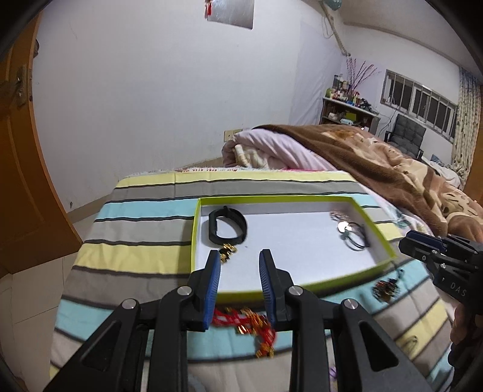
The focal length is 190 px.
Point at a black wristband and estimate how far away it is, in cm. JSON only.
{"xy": [232, 214], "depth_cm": 27.3}
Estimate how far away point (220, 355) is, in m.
0.13
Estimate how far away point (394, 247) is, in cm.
24.0
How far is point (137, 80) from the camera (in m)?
0.76
